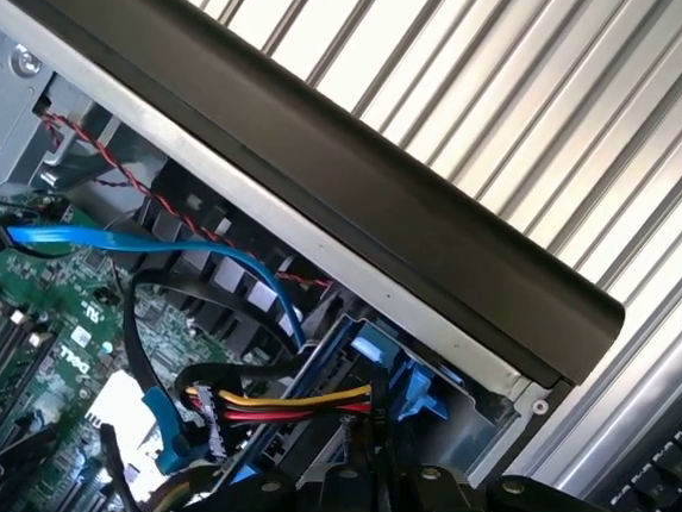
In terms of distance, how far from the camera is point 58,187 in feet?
0.618

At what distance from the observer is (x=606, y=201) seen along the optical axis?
0.306 m

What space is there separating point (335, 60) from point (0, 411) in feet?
1.151

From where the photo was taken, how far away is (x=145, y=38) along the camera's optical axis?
0.164 m

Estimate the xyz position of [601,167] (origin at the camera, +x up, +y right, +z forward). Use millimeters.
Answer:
(58, 171, 305)

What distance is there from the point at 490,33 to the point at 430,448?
0.857 ft

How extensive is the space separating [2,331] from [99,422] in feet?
0.313

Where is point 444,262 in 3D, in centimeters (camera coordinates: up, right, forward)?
(-0.2, 3.4, 15.4)

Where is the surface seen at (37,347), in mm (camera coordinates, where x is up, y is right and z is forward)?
(-65, -216, 329)

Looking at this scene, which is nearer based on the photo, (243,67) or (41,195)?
(243,67)

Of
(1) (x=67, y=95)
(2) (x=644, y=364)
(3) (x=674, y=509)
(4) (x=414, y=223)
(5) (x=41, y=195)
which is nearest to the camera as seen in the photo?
(4) (x=414, y=223)

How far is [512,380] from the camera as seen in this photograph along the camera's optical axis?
153mm

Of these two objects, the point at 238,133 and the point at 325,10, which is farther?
the point at 325,10

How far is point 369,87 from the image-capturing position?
1.056 ft

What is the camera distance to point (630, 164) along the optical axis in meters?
0.303

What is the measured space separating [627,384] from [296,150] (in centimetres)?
28.5

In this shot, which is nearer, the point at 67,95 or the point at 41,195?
the point at 67,95

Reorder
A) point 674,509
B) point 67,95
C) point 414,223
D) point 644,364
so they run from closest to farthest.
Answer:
point 414,223
point 67,95
point 674,509
point 644,364

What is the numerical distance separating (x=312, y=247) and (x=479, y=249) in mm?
55

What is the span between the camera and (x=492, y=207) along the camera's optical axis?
0.315 meters

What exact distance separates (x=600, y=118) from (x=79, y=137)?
0.301 m

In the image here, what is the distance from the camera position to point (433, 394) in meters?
0.202

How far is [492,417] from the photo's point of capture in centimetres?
16.7
